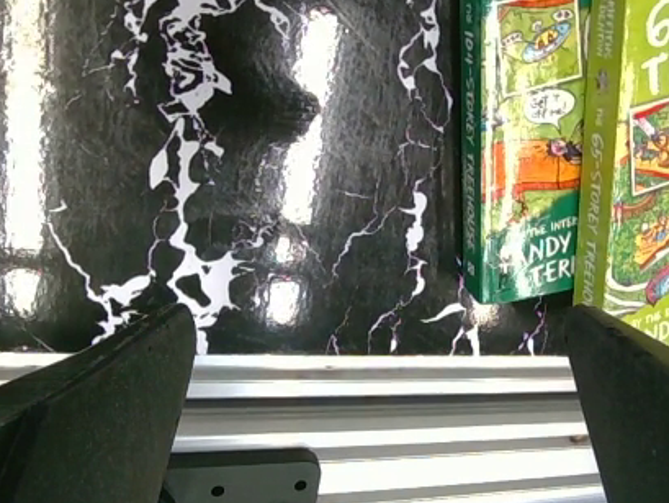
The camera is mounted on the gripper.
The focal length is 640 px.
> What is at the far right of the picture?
It is a lime-green book, The 65-Storey Treehouse.
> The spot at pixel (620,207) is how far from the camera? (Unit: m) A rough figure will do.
0.26 meters.
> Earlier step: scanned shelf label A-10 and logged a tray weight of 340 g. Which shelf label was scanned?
A-10
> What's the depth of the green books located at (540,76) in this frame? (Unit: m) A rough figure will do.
0.26 meters.
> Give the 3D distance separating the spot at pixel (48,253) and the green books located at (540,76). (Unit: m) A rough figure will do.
0.21 meters.
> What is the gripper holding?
Nothing.
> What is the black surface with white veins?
It is a glossy, marble-patterned surface.
